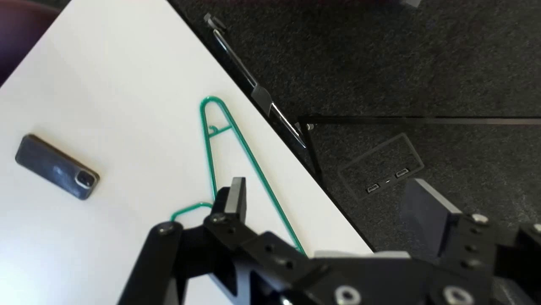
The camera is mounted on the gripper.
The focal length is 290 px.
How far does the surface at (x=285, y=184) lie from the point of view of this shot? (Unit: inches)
Roughly 21.6in.

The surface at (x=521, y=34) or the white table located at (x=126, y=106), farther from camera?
It's the surface at (x=521, y=34).

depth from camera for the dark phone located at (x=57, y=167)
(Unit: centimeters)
Around 56.2cm.

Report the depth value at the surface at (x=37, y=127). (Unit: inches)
I'd estimate 21.3in.

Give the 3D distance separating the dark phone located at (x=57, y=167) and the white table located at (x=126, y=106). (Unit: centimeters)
roughly 20.1cm

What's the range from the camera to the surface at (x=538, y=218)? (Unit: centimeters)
I'd estimate 139.3cm.

